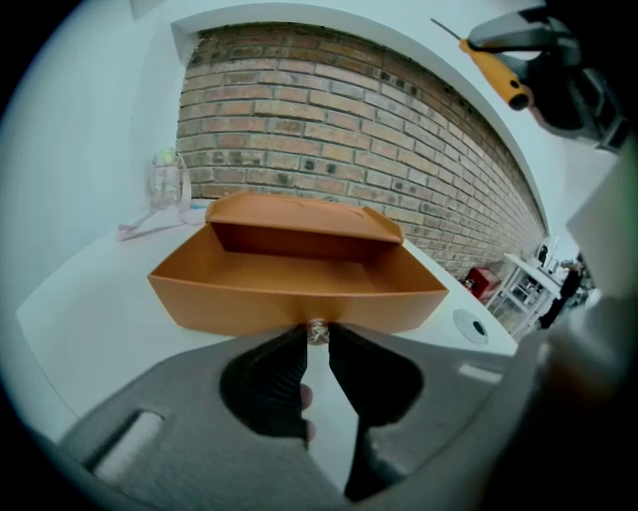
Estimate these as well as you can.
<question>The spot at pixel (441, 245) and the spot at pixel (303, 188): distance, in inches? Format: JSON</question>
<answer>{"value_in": 32.3}</answer>
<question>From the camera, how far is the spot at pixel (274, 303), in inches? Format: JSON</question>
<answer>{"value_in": 4.0}</answer>
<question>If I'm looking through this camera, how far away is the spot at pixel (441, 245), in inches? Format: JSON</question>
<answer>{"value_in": 28.9}</answer>
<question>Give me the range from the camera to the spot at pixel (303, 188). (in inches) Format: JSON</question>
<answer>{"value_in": 20.2}</answer>
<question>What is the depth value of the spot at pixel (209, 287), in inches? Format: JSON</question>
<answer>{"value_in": 3.6}</answer>
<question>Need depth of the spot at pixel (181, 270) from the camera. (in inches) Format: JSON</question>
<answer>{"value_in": 4.5}</answer>
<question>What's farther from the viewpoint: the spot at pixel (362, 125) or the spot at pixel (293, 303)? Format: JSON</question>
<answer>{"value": "spot at pixel (362, 125)"}</answer>
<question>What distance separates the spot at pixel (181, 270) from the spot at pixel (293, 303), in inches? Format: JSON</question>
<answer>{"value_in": 4.5}</answer>
